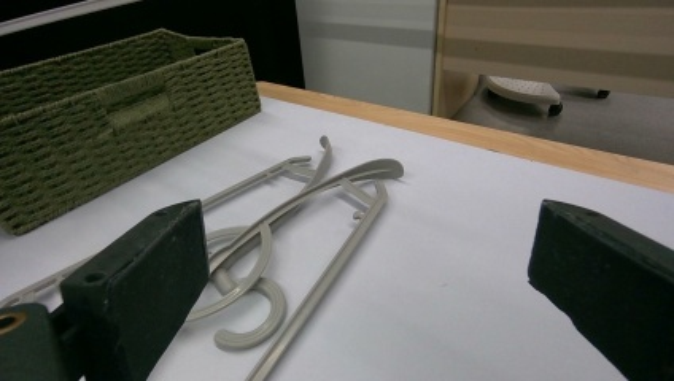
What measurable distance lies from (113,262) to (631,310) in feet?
0.314

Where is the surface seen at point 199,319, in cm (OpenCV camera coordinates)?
(-11.0, 10.5, 27.7)

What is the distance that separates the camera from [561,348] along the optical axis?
0.231 meters

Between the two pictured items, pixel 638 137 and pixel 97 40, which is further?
pixel 638 137

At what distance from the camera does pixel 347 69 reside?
5.521 feet

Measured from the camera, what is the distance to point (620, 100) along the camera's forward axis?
172.1 cm

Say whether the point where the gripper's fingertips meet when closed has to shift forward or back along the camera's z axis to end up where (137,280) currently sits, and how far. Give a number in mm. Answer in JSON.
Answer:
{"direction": "back", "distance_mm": 49}

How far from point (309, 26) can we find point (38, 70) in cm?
130.9

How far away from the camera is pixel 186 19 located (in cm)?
121.1

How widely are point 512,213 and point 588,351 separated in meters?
0.140

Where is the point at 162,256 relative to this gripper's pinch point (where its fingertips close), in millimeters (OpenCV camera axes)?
(-44, 7, -42)

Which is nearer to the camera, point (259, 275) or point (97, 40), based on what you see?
point (259, 275)

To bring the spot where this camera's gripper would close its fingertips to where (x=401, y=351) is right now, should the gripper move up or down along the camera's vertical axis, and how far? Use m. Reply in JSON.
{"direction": "down", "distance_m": 0.107}

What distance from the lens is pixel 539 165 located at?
0.397m

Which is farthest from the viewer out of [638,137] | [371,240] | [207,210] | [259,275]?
[638,137]

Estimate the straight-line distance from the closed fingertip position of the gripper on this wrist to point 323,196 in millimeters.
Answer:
280

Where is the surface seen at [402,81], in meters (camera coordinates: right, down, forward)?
(0.304, -0.496, 1.579)

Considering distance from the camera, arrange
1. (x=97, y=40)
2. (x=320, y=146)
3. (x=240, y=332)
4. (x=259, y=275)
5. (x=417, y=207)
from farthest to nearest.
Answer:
(x=97, y=40), (x=320, y=146), (x=417, y=207), (x=259, y=275), (x=240, y=332)

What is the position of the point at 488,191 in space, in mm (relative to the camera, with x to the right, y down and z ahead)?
(163, 1, 369)

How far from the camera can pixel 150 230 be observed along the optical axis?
0.238ft

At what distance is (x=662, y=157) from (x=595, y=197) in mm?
1413

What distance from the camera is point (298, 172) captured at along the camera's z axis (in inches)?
16.64

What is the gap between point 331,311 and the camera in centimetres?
27.2

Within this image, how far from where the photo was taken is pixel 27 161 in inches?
14.67

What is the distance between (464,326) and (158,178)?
15.98 inches

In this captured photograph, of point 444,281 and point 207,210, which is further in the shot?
point 207,210

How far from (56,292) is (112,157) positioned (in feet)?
0.600
